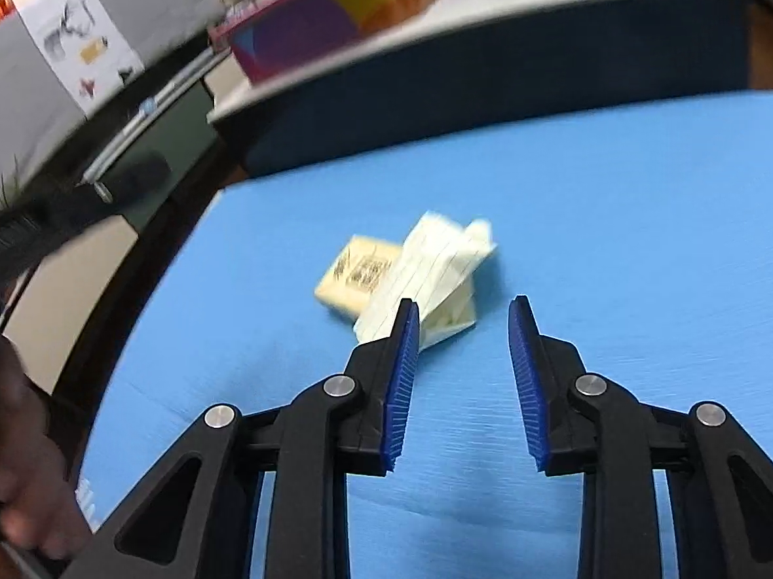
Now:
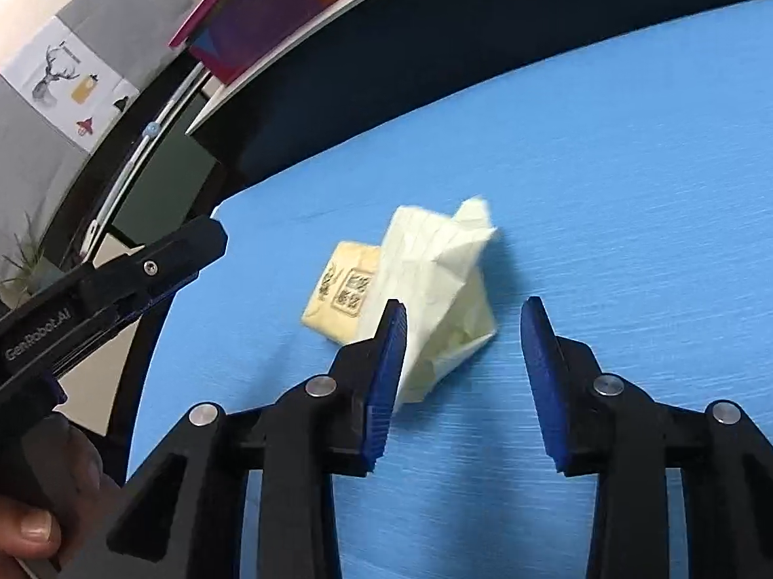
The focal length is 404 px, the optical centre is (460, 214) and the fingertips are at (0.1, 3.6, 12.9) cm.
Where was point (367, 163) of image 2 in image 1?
[378, 178]
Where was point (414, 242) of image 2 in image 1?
[432, 246]
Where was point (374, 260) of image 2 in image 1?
[389, 252]
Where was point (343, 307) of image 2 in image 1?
[356, 284]
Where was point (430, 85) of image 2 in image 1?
[441, 123]
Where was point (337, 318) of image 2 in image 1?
[349, 293]
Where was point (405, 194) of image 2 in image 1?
[413, 207]
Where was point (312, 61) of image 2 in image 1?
[339, 83]
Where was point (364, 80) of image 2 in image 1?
[384, 109]
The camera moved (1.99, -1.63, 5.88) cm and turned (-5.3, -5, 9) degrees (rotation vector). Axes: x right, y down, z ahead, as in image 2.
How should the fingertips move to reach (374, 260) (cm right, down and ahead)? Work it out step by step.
In image 1: (389, 252)
Lens distortion: small
Without the rotation = (389, 252) rotated by (5.3, 5, -9) degrees = (429, 222)
Disparity in x = 429 − 374 = 55 px
Pixels from centre = 429 − 460 = -31 px
Depth = (focal length × move right − pixels from centre × move ahead) / disparity = (404 × 1.99 − (-31) × 5.88) / 55 = (803.96 − (-182.28)) / 55 = 986.24 / 55 = 17.9 cm
Right of the camera = (x − centre x) × depth / focal length = (374 − 460) × 17.9 / 404 = -3.8 cm
Down from the camera = (y − centre y) × depth / focal length = (260 − 214) × 17.9 / 404 = 2.0 cm
From the fingertips = (right, down, depth) − fingertips = (-3.8, 2.0, 17.9) − (0.1, 3.6, 12.9) = (-3.9, -1.6, 5.0) cm
Between the fingers? no
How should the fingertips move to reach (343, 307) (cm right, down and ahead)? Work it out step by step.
In image 1: (356, 284)
Lens distortion: small
Without the rotation = (356, 284) rotated by (5.3, 5, -9) degrees = (403, 257)
Disparity in x = 403 − 343 = 60 px
Pixels from centre = 403 − 460 = -57 px
Depth = (focal length × move right − pixels from centre × move ahead) / disparity = (404 × 1.99 − (-57) × 5.88) / 60 = (803.96 − (-335.16)) / 60 = 1139.12 / 60 = 19.0 cm
Right of the camera ≈ -5.8 cm
Down from the camera ≈ 4.6 cm
From the fingertips = (right, down, depth) − fingertips = (-5.8, 4.6, 19.0) − (0.1, 3.6, 12.9) = (-5.9, 1.0, 6.1) cm
Between the fingers? no
